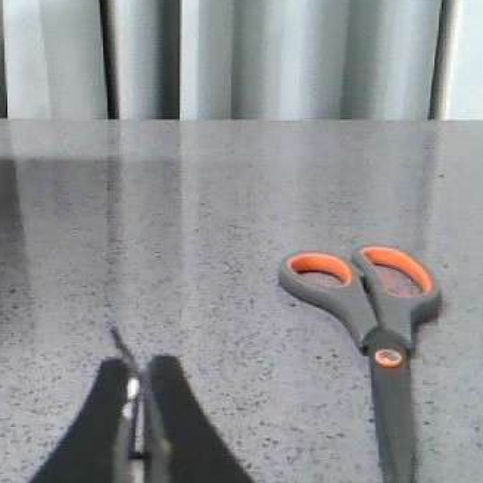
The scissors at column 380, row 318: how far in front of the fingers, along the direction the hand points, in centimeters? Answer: 19.5 centimeters
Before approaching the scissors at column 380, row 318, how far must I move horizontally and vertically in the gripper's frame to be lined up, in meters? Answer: Right by 0.110 meters, down by 0.093 meters
